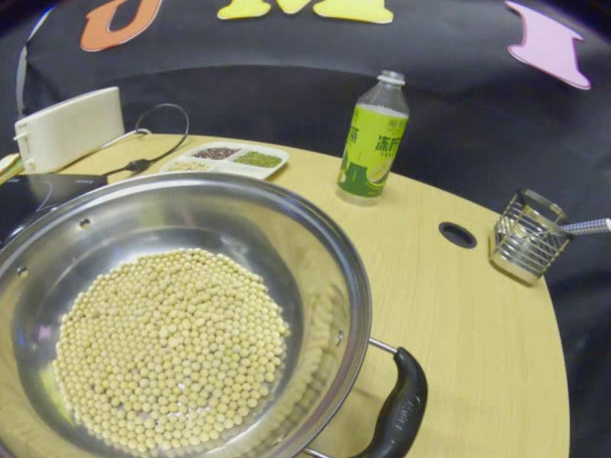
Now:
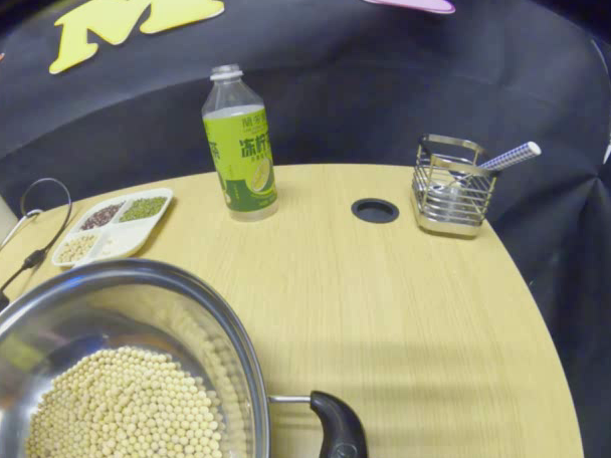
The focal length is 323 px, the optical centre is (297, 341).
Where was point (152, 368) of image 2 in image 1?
[242, 281]
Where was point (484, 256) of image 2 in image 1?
[535, 303]
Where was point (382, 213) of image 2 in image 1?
[462, 239]
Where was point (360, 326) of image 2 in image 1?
[422, 315]
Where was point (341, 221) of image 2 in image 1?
[428, 232]
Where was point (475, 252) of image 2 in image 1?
[529, 297]
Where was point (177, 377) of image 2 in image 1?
[262, 298]
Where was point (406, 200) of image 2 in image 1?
[485, 237]
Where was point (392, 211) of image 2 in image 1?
[471, 241]
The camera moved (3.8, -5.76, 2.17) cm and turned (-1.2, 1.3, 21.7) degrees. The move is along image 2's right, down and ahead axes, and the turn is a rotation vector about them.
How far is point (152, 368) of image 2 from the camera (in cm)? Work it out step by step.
Match in image 1: (242, 281)
Lens distortion: too large to triangulate
Estimated depth ≈ 23.4 cm
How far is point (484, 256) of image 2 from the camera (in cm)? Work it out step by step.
Match in image 1: (535, 303)
Lens distortion: too large to triangulate
Estimated depth ≈ 29.6 cm
